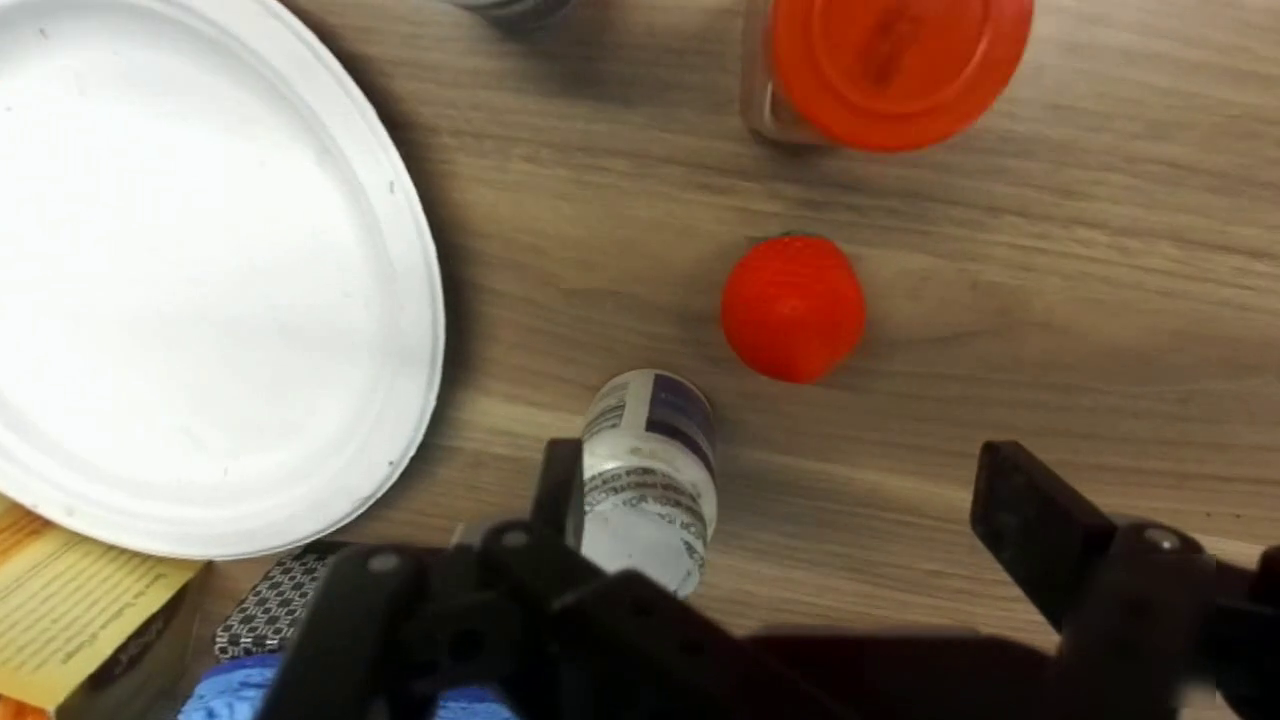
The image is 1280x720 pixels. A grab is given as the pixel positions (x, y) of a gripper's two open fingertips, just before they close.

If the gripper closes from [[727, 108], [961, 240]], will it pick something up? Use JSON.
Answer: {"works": false, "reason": "misses"}

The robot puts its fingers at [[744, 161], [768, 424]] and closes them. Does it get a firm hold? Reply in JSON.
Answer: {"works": false, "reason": "blocked"}

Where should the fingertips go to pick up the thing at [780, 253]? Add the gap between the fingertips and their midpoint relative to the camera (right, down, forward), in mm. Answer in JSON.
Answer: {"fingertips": [[766, 172], [814, 405]], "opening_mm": 79, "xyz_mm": [47, -22, 234]}

